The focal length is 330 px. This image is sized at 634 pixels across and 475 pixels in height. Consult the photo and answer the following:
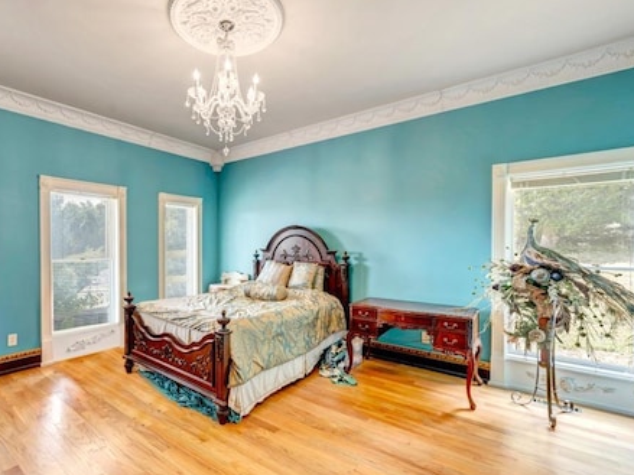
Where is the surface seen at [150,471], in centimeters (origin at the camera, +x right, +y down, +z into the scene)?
(-101, 141, 177)

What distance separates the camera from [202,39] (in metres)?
2.25

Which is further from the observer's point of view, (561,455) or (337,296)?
(337,296)

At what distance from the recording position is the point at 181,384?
9.05 feet

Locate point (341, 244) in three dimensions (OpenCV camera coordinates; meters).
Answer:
(0.24, 0.10, 4.27)

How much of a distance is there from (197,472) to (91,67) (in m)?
3.26

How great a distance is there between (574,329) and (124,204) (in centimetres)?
486

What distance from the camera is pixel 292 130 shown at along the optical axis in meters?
4.60

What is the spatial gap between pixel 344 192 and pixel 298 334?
1.92m

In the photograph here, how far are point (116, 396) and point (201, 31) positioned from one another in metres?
3.01

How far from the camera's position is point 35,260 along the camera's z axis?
10.0 feet

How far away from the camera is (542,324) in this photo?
277 cm

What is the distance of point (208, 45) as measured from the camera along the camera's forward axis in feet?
7.60

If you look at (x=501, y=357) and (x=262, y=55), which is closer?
(x=262, y=55)

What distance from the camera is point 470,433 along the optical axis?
2533 millimetres

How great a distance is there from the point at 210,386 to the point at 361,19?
2921mm

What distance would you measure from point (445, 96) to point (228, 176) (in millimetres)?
3240

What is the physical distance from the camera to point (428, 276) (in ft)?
12.3

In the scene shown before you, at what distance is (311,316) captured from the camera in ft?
11.2

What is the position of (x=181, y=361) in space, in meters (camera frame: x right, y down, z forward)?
(-1.22, 1.10, 2.67)

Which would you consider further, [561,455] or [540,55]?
[540,55]

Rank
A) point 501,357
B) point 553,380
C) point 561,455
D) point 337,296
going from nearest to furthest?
point 561,455
point 553,380
point 501,357
point 337,296

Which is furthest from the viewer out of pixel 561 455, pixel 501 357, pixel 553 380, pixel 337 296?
pixel 337 296
